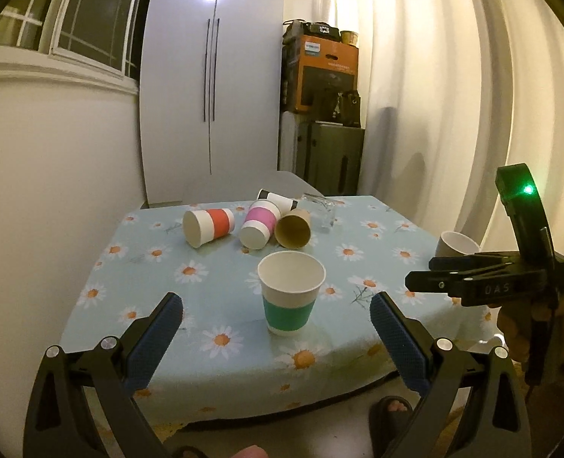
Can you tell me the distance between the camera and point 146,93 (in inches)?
46.91

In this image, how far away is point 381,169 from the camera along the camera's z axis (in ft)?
3.84

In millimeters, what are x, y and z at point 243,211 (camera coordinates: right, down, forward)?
(-100, -46, 604)

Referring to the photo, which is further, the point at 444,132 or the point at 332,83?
the point at 332,83

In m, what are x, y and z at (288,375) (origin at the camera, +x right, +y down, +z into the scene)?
(0.008, 0.173, 0.239)

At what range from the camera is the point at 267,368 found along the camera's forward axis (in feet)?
0.77

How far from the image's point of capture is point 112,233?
96.9 cm

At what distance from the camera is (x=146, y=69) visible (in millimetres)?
1107

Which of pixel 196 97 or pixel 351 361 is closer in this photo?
pixel 351 361

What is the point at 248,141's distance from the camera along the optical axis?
1.58 meters

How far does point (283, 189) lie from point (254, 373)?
745 millimetres

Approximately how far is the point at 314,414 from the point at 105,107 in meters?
1.50

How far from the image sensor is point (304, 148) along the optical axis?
136.7cm

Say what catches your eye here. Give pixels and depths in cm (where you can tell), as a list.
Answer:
- brown cup (293, 227): 46.3 cm
- curtain (446, 89): 70.0 cm
- black-and-white cup (278, 200): 53.1 cm
- tan cup (456, 244)
- daisy tablecloth (208, 298): 32.4 cm
- white wardrobe (211, 89): 133.0 cm

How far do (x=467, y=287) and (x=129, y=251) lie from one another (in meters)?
0.53

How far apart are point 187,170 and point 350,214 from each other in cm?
130.5

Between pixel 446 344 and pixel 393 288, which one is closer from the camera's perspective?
pixel 446 344

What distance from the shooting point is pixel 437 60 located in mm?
676
